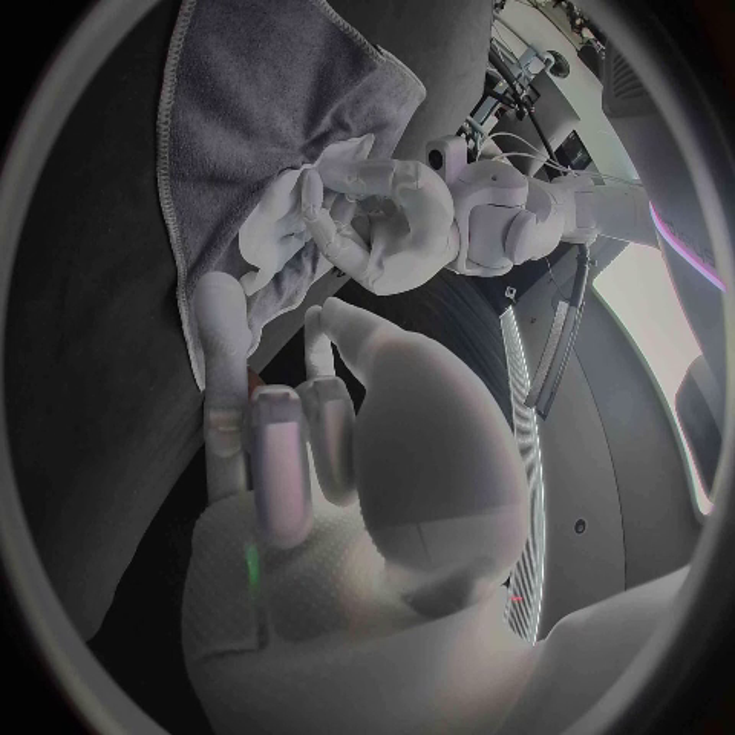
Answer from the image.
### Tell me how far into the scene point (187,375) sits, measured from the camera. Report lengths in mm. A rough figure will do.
170mm.

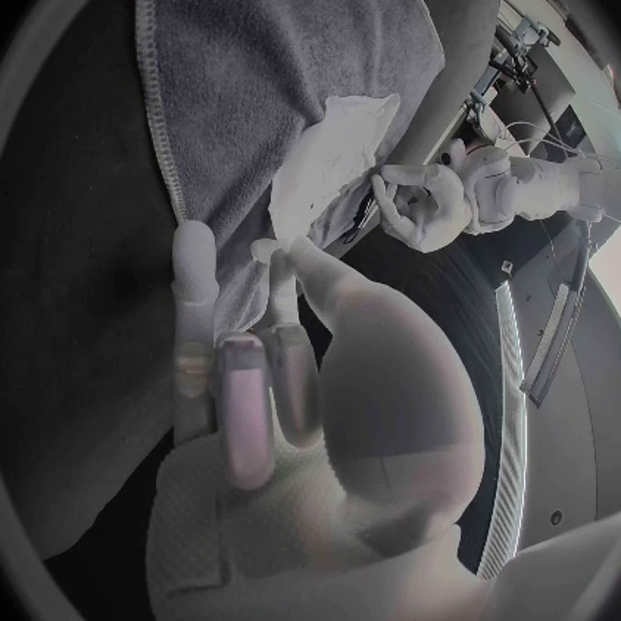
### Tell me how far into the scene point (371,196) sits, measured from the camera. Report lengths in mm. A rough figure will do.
330mm.

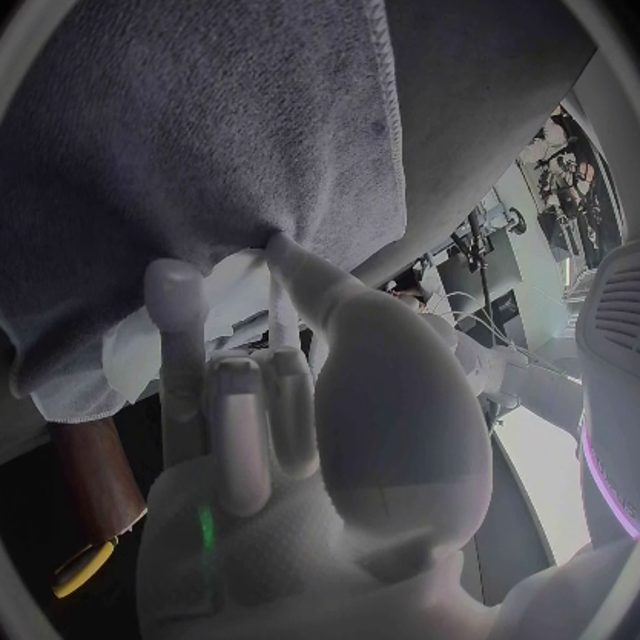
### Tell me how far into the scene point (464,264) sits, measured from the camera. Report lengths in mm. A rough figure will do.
1129mm.

